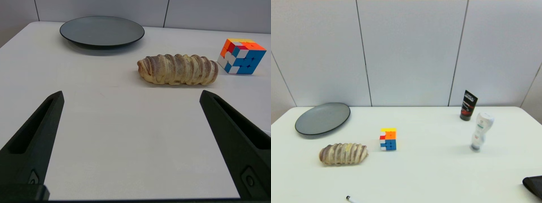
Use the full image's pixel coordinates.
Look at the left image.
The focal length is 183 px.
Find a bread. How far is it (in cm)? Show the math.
Location: (178, 69)
Edges: (138, 69), (218, 69)
Size in pixels = 218 - 138 = 80 px
Real size ≈ 14.5 cm
Distance = focal length × real size / size in pixels = 183 × 14.5 / 80 = 33.2 cm
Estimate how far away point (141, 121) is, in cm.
27.0
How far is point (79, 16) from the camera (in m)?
0.58
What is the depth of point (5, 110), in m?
0.27
